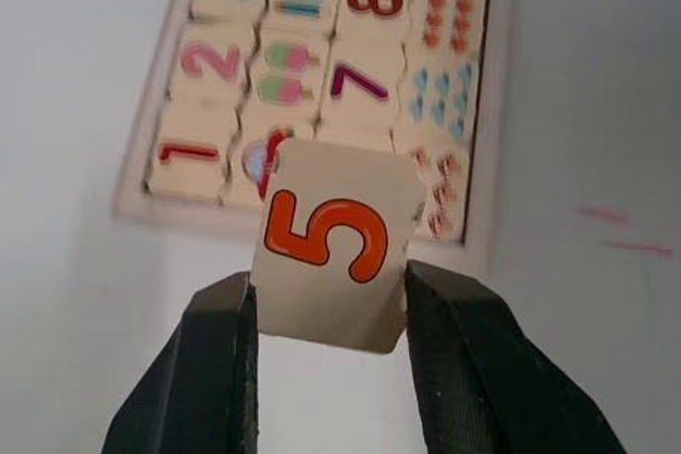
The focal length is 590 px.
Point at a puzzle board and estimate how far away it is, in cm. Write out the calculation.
Location: (338, 15)
Edge pixels: (167, 17), (503, 72)
Apparent size = √((503 - 167)² + (72 - 17)²) = 340 px
Actual size ≈ 12.8 cm
Distance = focal length · actual size / apparent size = 590 · 12.8 / 340 = 22.2 cm
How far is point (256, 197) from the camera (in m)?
0.201
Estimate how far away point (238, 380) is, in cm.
6.9
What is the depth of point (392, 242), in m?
0.100
